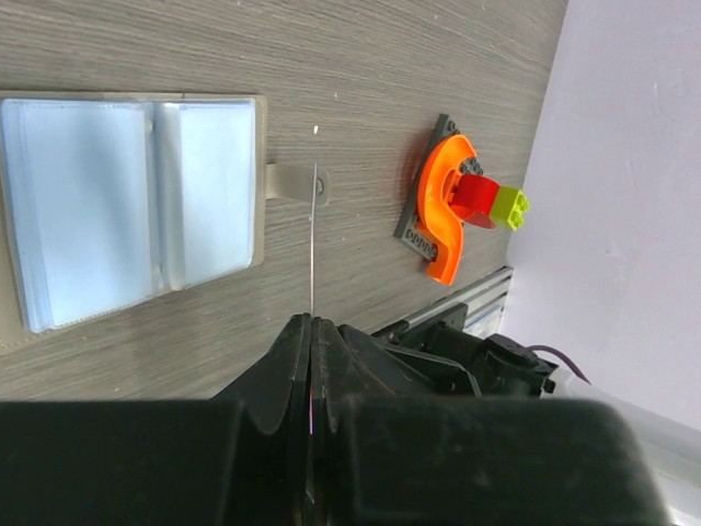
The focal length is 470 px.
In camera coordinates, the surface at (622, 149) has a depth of 70 centimetres.
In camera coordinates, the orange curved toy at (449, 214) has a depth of 48 centimetres.
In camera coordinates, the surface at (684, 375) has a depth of 71 centimetres.
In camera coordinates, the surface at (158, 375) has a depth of 27 centimetres.
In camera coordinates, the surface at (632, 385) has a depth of 75 centimetres.
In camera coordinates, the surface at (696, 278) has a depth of 68 centimetres.
